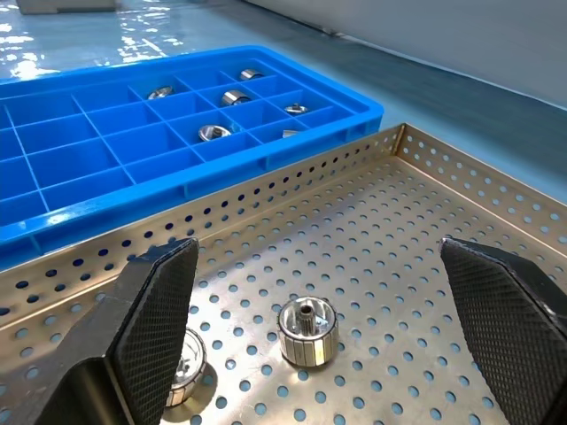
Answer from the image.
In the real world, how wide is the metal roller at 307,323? 1.3 inches
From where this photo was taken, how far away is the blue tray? 11.9 inches
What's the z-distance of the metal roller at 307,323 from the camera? 7.6 inches
